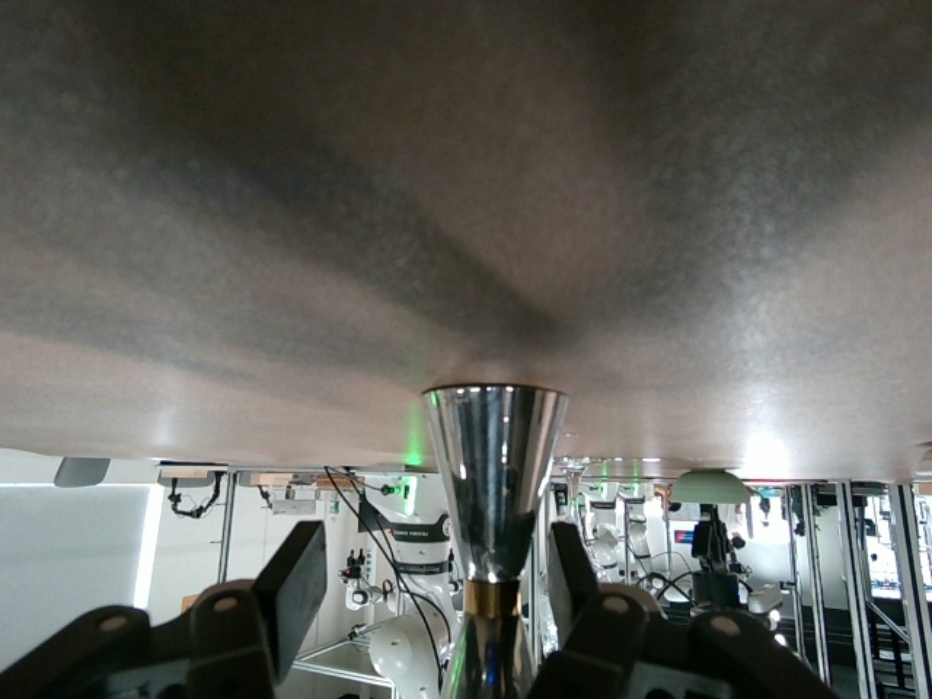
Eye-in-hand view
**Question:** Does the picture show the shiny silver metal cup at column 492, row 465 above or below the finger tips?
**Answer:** The shiny silver metal cup at column 492, row 465 appears above the finger tips in the picture.

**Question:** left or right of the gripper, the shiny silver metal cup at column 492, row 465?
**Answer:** Should be right.

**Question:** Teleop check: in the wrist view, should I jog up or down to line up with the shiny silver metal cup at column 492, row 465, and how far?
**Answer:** Should be 0.036 meters up.

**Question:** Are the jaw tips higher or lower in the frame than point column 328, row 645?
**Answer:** In the frame, the jaw tips appear higher than point column 328, row 645.

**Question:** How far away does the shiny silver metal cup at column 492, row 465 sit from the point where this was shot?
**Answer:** Looks like 0.143 meters.

